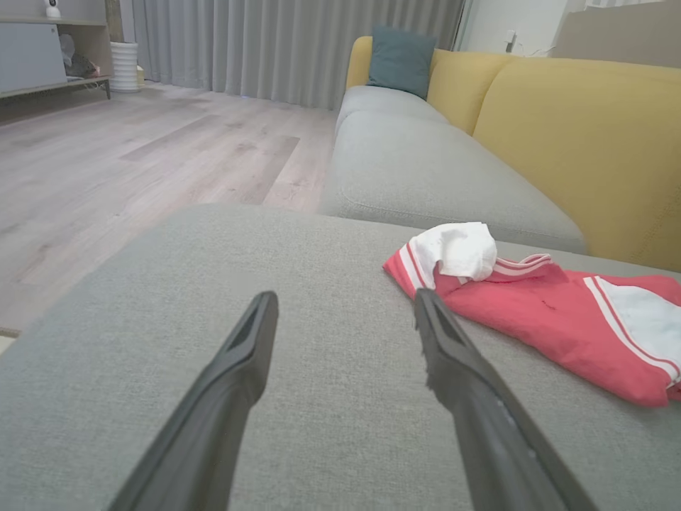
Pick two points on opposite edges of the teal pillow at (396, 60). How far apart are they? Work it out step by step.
Actual span ≈ 42.5 cm
Opposite edges: (371, 55), (429, 68)
Span in pixels = √((429 - 371)² + (68 - 55)²) = 59 px
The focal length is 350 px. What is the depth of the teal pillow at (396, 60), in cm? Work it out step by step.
Distance = focal length · actual span / span in pixels = 350 · 42.5 / 59 = 252.1 cm
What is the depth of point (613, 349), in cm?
28.9
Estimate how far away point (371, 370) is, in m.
0.271
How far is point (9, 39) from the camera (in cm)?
161.8
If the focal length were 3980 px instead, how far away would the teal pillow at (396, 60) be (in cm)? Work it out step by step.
Distance = focal length · actual span / span in pixels = 3980 · 42.5 / 59 = 2866.9 cm
